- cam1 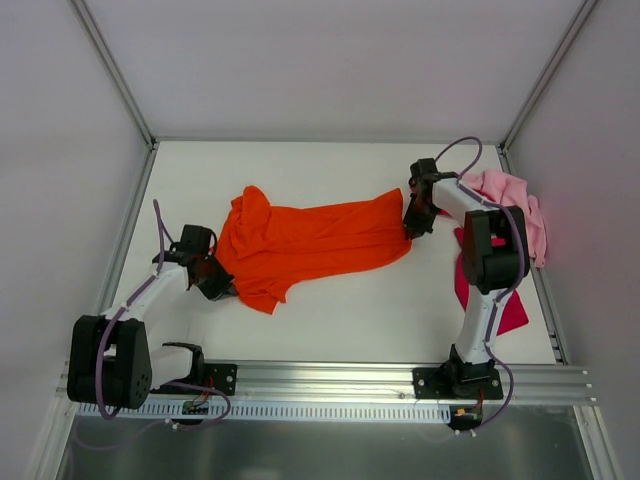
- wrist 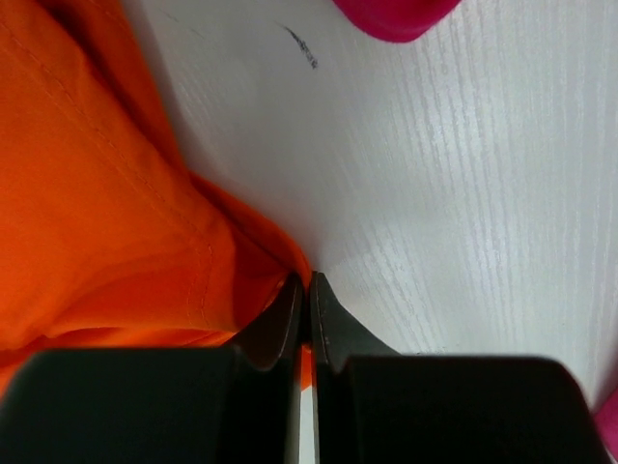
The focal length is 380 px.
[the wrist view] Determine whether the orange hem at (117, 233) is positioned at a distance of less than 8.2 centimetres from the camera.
Nope

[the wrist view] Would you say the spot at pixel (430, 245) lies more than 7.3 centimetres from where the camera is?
Yep

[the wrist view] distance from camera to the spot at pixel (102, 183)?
Roughly 12.7 centimetres

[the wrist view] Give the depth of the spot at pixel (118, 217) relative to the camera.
Roughly 13.5 centimetres

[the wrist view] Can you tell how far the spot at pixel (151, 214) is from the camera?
Roughly 13.3 centimetres

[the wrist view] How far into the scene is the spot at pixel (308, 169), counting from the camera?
Roughly 12.4 centimetres

